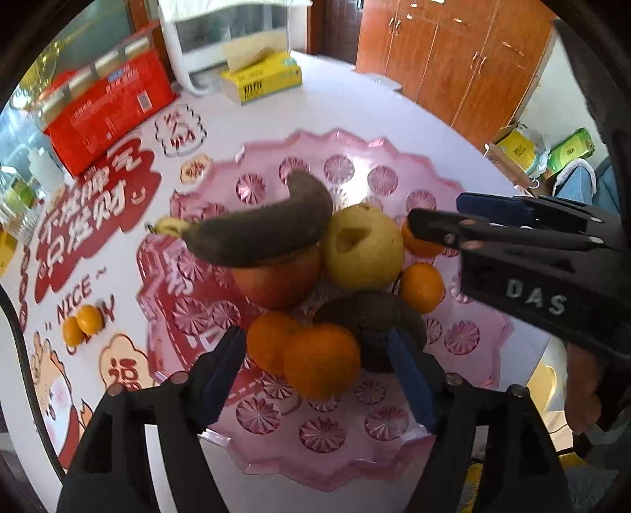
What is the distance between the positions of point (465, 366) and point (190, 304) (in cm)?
23.0

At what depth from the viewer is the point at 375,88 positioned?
15.15 inches

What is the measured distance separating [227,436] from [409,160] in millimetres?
256

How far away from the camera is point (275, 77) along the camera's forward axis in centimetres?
33.0

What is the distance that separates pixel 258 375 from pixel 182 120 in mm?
440

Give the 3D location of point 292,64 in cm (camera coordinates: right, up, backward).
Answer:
(-4.0, 37.2, -32.7)

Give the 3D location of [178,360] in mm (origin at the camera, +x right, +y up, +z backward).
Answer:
(-121, -83, -181)

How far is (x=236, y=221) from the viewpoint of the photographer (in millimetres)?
120

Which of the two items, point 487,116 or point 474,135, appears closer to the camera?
point 487,116

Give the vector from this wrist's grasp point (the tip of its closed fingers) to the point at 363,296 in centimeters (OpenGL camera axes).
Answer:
(3.4, 1.5, -3.0)

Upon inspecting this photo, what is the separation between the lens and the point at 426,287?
16.1 cm

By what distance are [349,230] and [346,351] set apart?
0.088 metres

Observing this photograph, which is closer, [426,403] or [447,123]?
[426,403]

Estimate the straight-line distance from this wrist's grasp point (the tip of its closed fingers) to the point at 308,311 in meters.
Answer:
0.057

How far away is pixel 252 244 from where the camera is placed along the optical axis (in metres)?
0.120

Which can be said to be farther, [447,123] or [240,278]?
[447,123]

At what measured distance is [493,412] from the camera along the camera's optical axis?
5.4 cm

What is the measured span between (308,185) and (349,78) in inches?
16.61

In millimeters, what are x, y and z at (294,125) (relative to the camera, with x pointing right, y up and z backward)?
(-29, 212, -316)

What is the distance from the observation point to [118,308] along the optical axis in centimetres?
19.8

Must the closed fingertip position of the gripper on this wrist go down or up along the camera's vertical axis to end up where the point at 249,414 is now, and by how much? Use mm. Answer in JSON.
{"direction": "down", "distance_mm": 58}

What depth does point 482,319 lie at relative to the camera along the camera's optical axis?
5.82 inches

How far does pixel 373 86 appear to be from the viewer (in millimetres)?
390

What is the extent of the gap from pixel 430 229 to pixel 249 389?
153 mm

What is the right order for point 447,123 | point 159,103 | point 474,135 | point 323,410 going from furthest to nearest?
1. point 447,123
2. point 474,135
3. point 159,103
4. point 323,410

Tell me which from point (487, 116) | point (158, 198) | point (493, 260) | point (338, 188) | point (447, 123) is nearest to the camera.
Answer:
point (493, 260)

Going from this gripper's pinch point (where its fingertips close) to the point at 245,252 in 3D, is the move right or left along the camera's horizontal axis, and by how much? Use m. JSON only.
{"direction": "left", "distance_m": 0.034}
